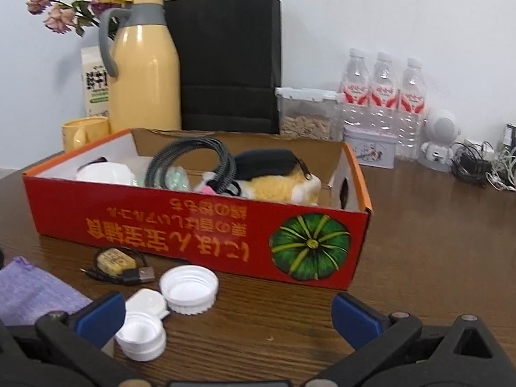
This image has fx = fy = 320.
What depth would a depth sensor at the camera report for the white cap?
a. 11.2 centimeters b. 22.1 centimeters
Answer: b. 22.1 centimeters
Hey, how wide's the white cap?
a. 6.3 centimeters b. 4.2 centimeters
Answer: b. 4.2 centimeters
I'd like the distance from the camera to the red cardboard box.
a. 16.6 centimeters b. 25.0 centimeters
Answer: b. 25.0 centimeters
Next: the yellow plush or the purple knit pouch, which is closer to the camera?
a. the yellow plush b. the purple knit pouch
Answer: b. the purple knit pouch
